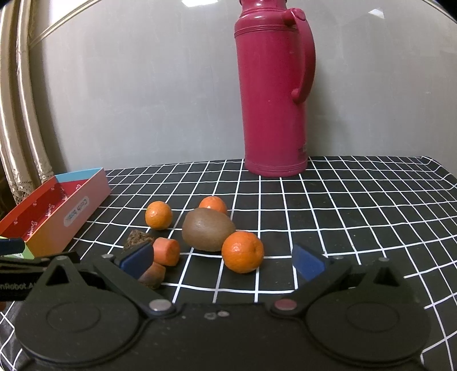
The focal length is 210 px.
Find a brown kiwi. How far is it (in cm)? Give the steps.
Location: (207, 229)
Edges: (197, 249), (217, 210)
Span in pixels = √((217 − 197)² + (249 − 210)²) = 44 px
Actual span ≈ 4.9 cm
Depth = focal length × actual span / span in pixels = 210 × 4.9 / 44 = 23.4 cm
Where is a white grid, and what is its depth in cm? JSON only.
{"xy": [356, 217], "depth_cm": 25.8}
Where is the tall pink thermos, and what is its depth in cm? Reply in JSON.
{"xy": [275, 94], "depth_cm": 32.2}
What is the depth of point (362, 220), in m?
0.248
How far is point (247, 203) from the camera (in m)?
0.323
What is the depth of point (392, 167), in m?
0.373
